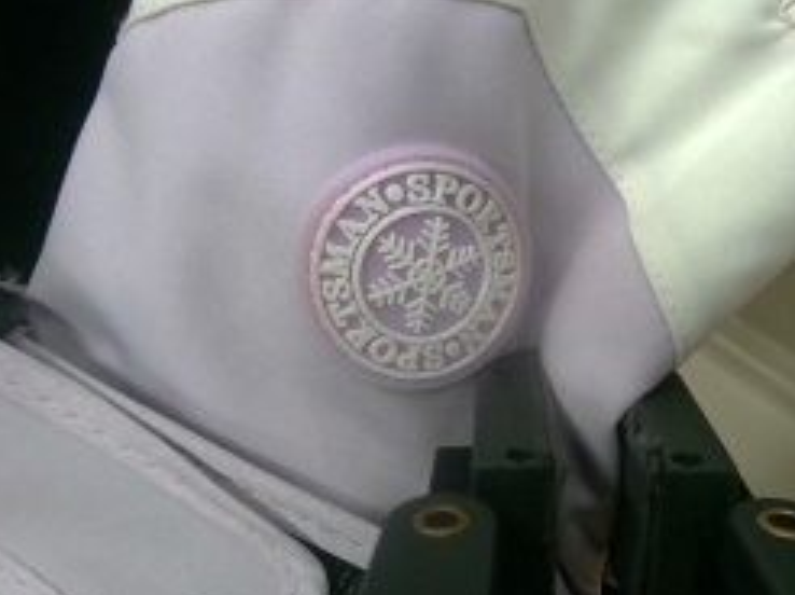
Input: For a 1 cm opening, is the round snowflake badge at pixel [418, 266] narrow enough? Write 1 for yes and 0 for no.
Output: 0
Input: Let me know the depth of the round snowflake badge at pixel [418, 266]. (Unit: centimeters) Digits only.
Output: 9.2
